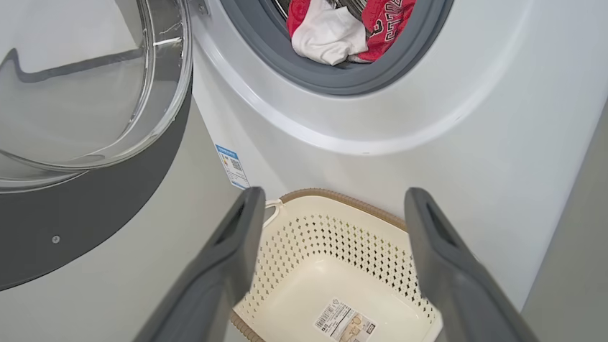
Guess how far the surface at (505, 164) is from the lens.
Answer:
Its depth is about 34.5 centimetres.
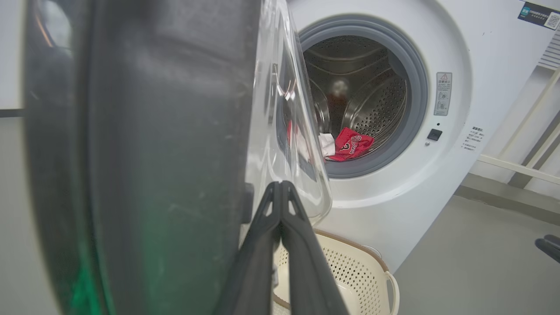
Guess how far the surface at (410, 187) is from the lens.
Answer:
Its depth is about 49.1 centimetres.
